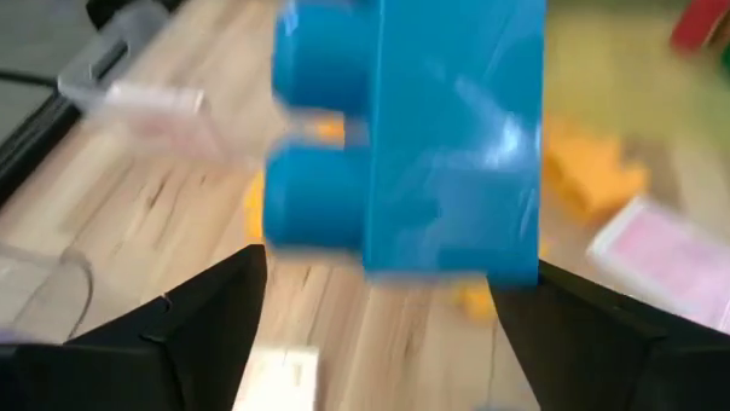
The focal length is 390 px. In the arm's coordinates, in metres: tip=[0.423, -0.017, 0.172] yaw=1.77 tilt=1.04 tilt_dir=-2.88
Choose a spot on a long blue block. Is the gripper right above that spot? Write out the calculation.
Long blue block: at (409, 52)
Spot straight below the gripper: (381, 265)
Error right in the picture ≈ 0.009 m
Error up in the picture ≈ 0.023 m
Picture right, in the arm's axes = (cos(yaw), sin(yaw)) = (cos(1.77), sin(1.77)) = (-0.198, 0.980)
Picture up, in the arm's axes = (-sin(yaw), cos(yaw)) = (-0.980, -0.198)
Move = error right * picture right + error up * picture up = 0.009 * (-0.198, 0.980) + 0.023 * (-0.980, -0.198) = (-0.024, 0.004) m
New position = tip + move = (0.423, -0.017) + (-0.024, 0.004) = (0.399, -0.013) m
Distance to move = sqrt((-0.024)^2 + 0.004^2) = 0.024 m
Lined up (within 0.02 m)? 0.024 >= 0.02, so no
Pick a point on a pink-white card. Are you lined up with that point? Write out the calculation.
Pink-white card: at (670, 260)
Spot straight below the gripper: (381, 265)
Error right in the picture ≈ 0.194 m
Error up in the picture ≈ 0.079 m
Picture right, in the arm's axes = (cos(yaw), sin(yaw)) = (cos(1.77), sin(1.77)) = (-0.198, 0.980)
Picture up, in the arm's axes = (-sin(yaw), cos(yaw)) = (-0.980, -0.198)
Move = error right * picture right + error up * picture up = 0.194 * (-0.198, 0.980) + 0.079 * (-0.980, -0.198) = (-0.116, 0.174) m
New position = tip + move = (0.423, -0.017) + (-0.116, 0.174) = (0.307, 0.157) m
Distance to move = sqrt((-0.116)^2 + 0.174^2) = 0.209 m
Lined up (within 0.02 m)? 0.209 >= 0.02, so no
